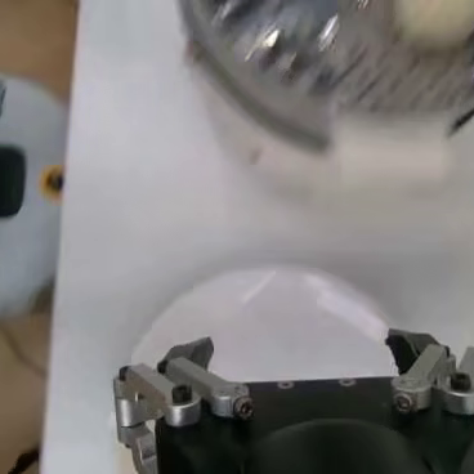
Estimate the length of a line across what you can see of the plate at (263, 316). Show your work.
True size ≈ 24.5 cm
Edge pixels: (150, 328), (383, 320)
Apparent size = √((383 - 150)² + (328 - 320)²) = 233 px
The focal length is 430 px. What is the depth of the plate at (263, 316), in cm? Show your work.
Distance from the camera = focal length · true size / apparent size = 430 · 24.5 / 233 = 45.2 cm
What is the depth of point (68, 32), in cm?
128.5
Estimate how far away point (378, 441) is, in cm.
13.0
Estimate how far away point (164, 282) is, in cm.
46.0
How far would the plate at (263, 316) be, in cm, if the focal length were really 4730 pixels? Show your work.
Distance from the camera = focal length · true size / apparent size = 4730 · 24.5 / 233 = 497.4 cm
